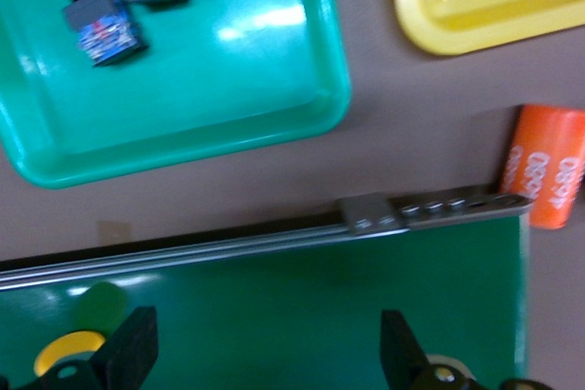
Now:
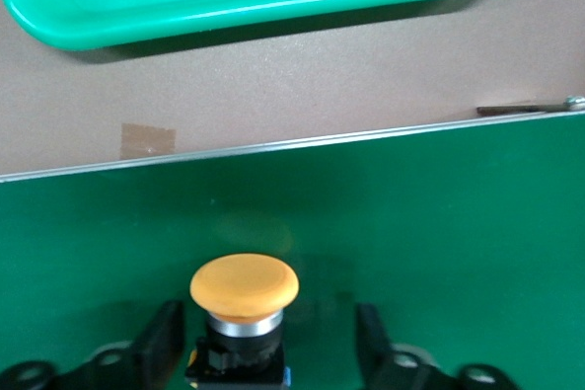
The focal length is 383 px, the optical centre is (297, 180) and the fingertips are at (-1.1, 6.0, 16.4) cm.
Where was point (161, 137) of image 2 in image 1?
[122, 228]
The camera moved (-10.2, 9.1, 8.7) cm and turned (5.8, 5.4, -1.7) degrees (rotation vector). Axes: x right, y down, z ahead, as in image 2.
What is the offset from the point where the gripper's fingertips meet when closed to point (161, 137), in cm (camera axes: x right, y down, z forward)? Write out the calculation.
Same point in image 1: (122, 228)
Lens distortion: small
With the camera's turn undone = (122, 228) rotated by (-5.8, -5.4, 1.7) degrees = (70, 265)
Disparity in y = 265 - 137 = 128 px
Pixels from centre = 265 - 180 = 85 px
Depth = (focal length × move down - pixels from centre × move ahead) / disparity = (383 × 9.1 - 85 × 8.7) / 128 = (3485.3 - 739.5) / 128 = 2745.8 / 128 = 21.5 cm
Right of the camera = (x - centre x) × depth / focal length = (161 - 297) × 21.5 / 383 = -7.6 cm
Down from the camera = (y - centre y) × depth / focal length = (137 - 180) × 21.5 / 383 = -2.4 cm
Offset = (right, down, depth) - fingertips = (-7.6, -2.4, 21.5) - (-1.1, 6.0, 16.4) = (-6.5, -8.4, 5.1) cm
Would closing now pinch that exact spot? no
